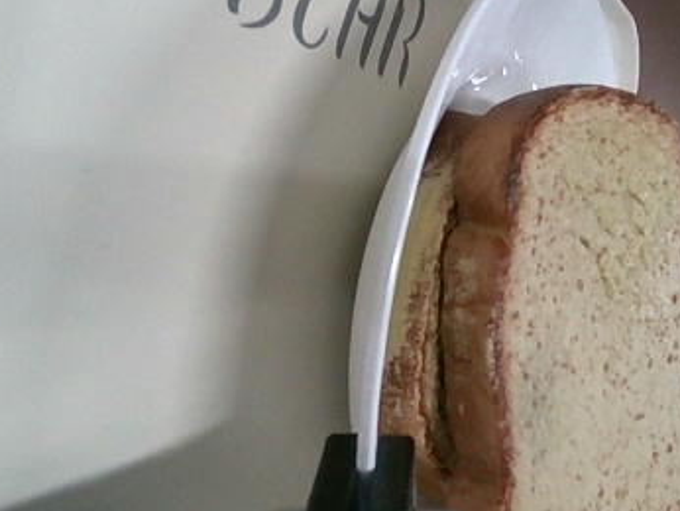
camera depth of the spot at pixel (272, 319): 18.4 centimetres
additional distance the spot at pixel (278, 128) beyond the spot at pixel (46, 356): 4.0 centimetres
the spot at pixel (146, 323) observed depth: 15.1 centimetres
spatial distance the spot at pixel (278, 128) to the spot at pixel (146, 323): 5.3 centimetres
the spot at pixel (340, 171) depth value: 19.8 centimetres
sensor-to-spot at pixel (113, 386) distance: 14.7 centimetres
